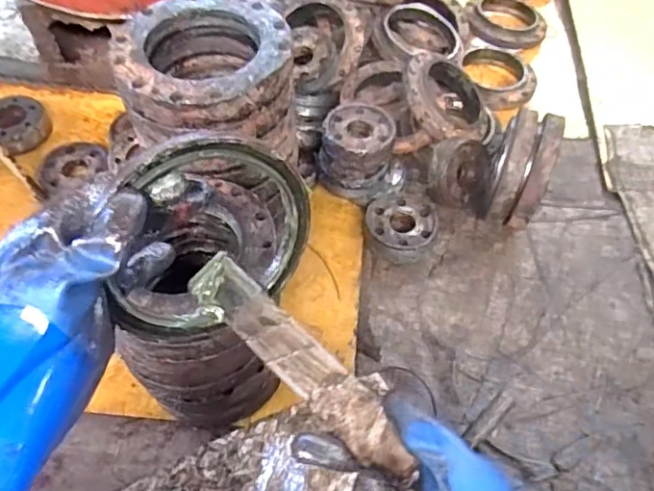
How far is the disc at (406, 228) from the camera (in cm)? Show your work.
Opposite edges: (364, 225), (438, 225)
True span ≈ 13.1 cm
Apparent span = 438 − 364 = 74 px
Focal length ≈ 580 px
Depth = focal length × true span ÷ apparent span = 580 × 13.1 ÷ 74 = 102.7 cm
